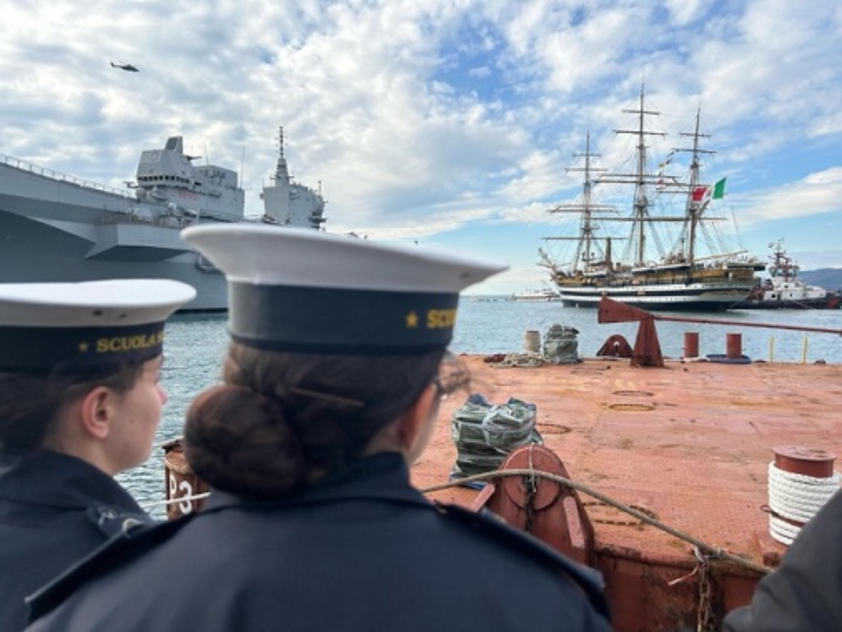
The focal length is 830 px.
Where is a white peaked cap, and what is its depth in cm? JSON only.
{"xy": [335, 288], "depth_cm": 68.6}
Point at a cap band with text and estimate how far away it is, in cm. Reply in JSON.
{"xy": [340, 320], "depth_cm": 67.7}
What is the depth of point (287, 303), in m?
0.685
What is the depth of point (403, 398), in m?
0.684
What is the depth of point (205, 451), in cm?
67.2
